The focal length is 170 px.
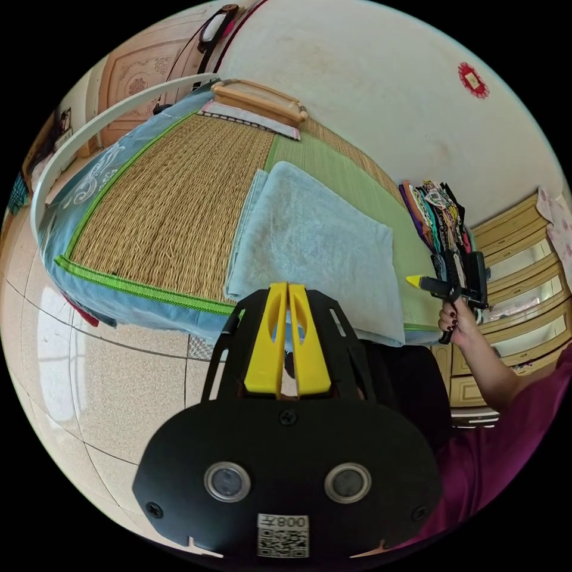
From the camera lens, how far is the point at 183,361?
84.1cm

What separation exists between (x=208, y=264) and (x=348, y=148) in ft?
3.883

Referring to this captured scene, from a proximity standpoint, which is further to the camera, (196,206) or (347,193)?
(347,193)

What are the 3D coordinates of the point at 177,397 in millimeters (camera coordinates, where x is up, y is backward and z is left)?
(-637, -757, 672)

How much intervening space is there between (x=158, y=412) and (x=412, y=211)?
2.264m

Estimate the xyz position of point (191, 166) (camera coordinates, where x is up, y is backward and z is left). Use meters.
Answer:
(0.339, -0.331, 0.265)

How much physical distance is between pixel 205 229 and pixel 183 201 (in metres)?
0.098

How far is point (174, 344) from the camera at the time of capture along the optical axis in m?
0.841

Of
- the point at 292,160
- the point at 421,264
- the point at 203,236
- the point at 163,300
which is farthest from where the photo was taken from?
the point at 421,264

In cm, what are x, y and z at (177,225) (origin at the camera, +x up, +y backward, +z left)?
(13.7, -28.7, 23.3)

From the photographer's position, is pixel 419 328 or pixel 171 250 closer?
pixel 171 250

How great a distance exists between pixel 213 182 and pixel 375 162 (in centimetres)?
132.3

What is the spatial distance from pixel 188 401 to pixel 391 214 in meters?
1.630

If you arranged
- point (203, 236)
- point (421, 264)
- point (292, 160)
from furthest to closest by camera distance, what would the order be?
point (421, 264) → point (292, 160) → point (203, 236)

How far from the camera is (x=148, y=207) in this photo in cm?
25.9

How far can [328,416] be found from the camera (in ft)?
0.155

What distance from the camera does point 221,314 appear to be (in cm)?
29.3

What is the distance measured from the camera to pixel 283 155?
50.8 cm

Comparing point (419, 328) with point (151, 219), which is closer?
point (151, 219)

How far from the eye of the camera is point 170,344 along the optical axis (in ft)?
2.723

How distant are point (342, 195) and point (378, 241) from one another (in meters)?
0.229

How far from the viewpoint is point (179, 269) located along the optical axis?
273 mm

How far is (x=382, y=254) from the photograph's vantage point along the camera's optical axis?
0.556 m
